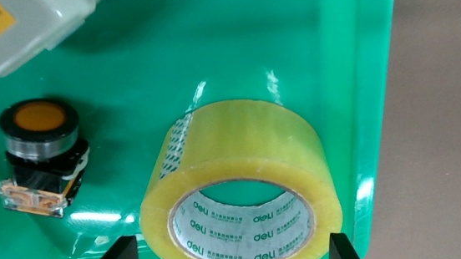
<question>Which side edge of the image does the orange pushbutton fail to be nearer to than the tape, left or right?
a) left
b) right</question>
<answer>b)</answer>
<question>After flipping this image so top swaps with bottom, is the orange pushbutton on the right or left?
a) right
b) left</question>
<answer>b)</answer>
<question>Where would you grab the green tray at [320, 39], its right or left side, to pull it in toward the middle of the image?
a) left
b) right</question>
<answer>a)</answer>
